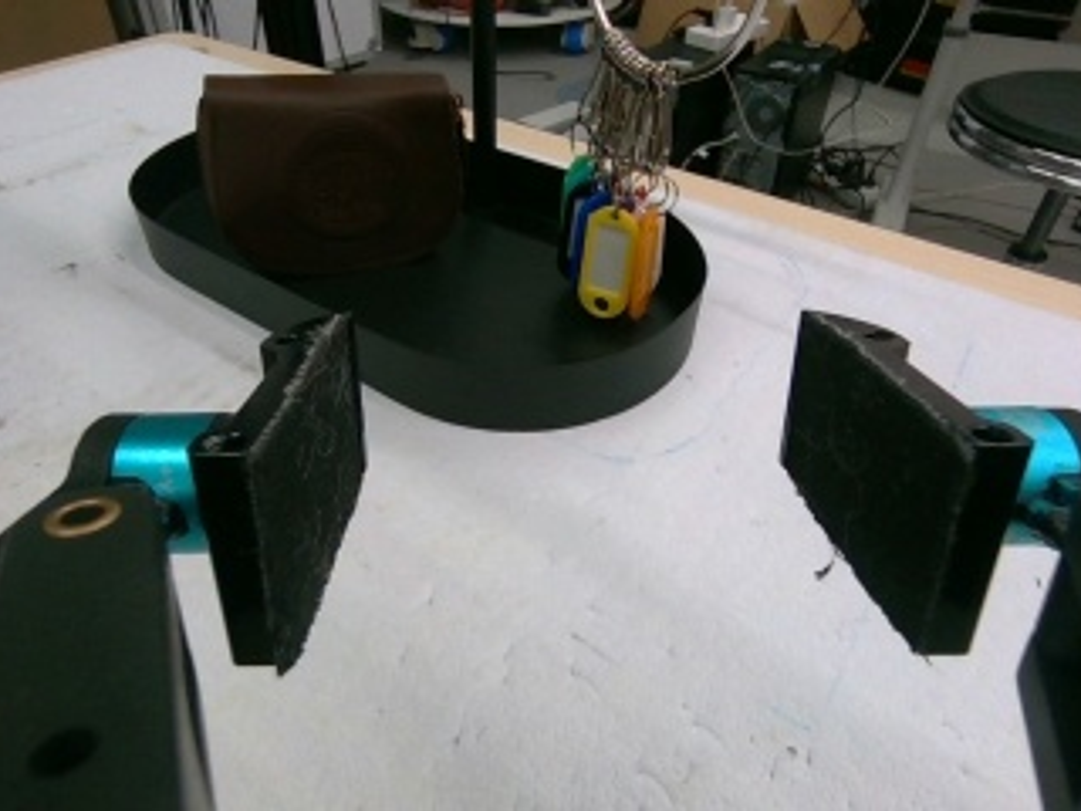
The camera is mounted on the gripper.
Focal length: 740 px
A gripper closing on the brown wallet needs an opening of about 10.7 centimetres.
In the real scene, the black oval tray at (484, 346) and the brown wallet at (329, 150) are separated by 10.3 centimetres, point to point.
